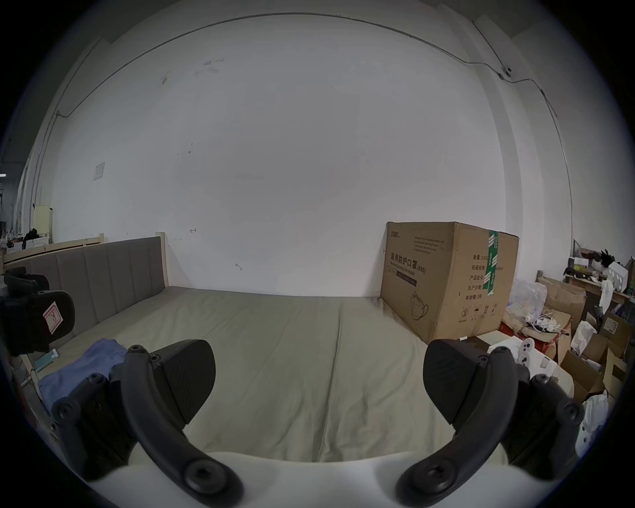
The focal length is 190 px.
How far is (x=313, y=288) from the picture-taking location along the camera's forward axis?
1.177m

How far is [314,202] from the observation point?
1102 mm

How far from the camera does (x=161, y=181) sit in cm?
98.4

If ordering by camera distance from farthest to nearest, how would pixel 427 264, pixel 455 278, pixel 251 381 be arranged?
pixel 427 264, pixel 455 278, pixel 251 381

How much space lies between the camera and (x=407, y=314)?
835mm

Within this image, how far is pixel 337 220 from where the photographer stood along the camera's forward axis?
1128mm

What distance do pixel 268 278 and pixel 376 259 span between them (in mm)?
702

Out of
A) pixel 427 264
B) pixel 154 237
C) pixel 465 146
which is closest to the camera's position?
pixel 427 264

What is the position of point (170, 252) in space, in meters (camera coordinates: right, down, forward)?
(-1.038, -0.011, 1.067)

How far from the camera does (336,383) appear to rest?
0.453m

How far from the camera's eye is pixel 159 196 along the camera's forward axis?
0.999m

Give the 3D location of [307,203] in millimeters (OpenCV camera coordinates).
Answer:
(-63, -307, 1099)

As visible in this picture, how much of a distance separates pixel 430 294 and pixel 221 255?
1.173 m

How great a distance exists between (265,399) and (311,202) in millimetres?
1002

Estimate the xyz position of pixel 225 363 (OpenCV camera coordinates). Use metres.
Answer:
(-0.290, 0.344, 0.481)

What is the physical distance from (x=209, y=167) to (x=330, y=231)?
2.938 ft

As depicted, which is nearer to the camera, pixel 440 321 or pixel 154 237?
pixel 440 321

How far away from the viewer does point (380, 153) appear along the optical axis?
107.3 centimetres

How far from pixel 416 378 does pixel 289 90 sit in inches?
65.77

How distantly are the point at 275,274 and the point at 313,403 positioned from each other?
847mm

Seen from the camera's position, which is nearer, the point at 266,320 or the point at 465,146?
the point at 266,320

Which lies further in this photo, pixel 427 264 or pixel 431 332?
pixel 427 264

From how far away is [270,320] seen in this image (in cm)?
80.5
